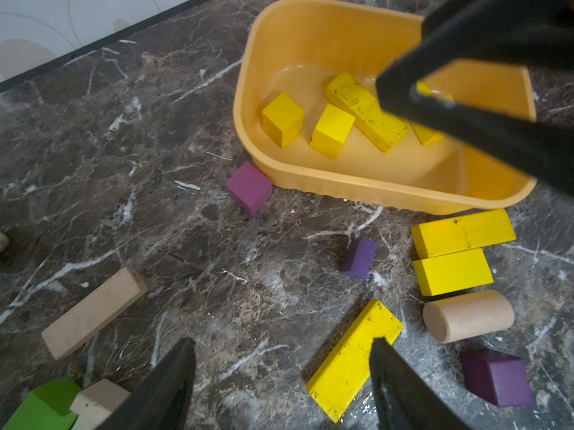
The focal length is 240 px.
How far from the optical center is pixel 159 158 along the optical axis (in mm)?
241

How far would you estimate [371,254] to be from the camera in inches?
7.98

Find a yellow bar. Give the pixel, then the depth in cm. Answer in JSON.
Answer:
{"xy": [353, 358], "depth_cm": 19.6}

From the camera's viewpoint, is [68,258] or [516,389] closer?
[516,389]

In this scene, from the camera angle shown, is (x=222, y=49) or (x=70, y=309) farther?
(x=222, y=49)

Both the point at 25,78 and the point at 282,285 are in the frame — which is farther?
the point at 25,78

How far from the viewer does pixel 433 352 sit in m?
0.216

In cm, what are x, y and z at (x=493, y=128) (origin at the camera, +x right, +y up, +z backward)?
(6.9, 2.7, -8.2)

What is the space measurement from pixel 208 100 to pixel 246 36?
0.093 meters

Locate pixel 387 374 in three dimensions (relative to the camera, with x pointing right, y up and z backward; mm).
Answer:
(33, -49, -81)

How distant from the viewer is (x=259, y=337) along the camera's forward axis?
209mm

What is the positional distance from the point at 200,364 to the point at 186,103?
23.9cm

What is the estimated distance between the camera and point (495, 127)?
0.082 metres

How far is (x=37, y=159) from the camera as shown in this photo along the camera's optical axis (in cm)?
23.2

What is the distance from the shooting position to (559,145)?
7.4 cm

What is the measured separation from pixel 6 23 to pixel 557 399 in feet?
2.039

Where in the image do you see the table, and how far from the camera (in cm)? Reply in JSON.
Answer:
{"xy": [126, 167], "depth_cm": 23.6}

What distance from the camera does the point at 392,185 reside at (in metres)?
0.176

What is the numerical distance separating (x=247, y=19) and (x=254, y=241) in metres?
0.256

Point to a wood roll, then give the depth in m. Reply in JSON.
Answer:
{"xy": [467, 316], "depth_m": 0.196}
